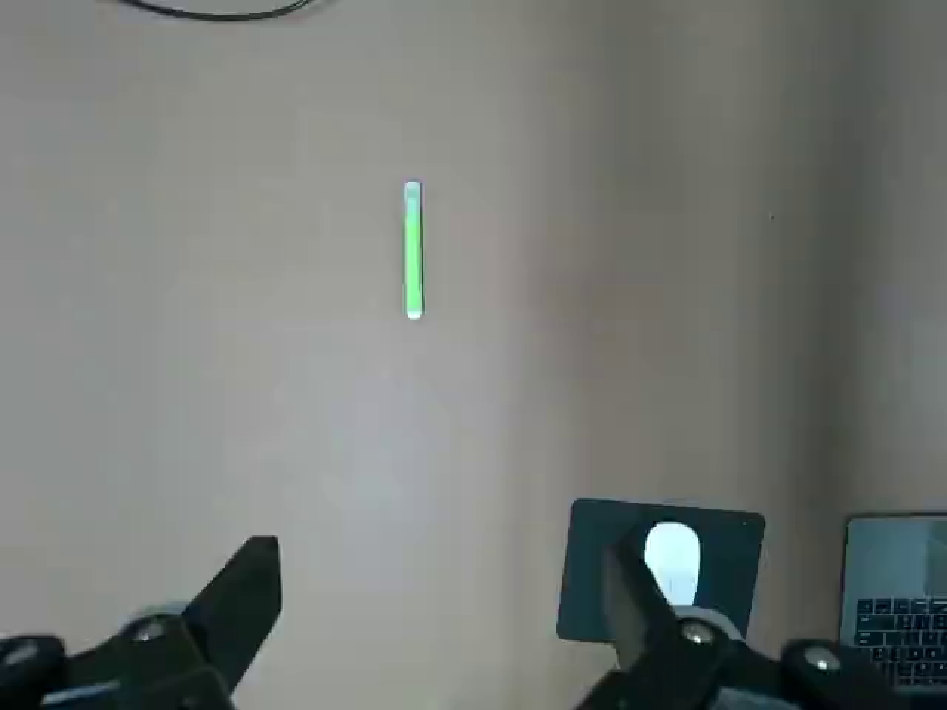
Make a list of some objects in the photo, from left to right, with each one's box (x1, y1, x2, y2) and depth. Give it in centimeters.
1. green marker: [404, 182, 425, 320], 57.1 cm
2. black mouse pad: [556, 498, 765, 643], 60.9 cm
3. white computer mouse: [644, 521, 701, 606], 60.9 cm
4. silver laptop: [840, 513, 947, 695], 61.4 cm

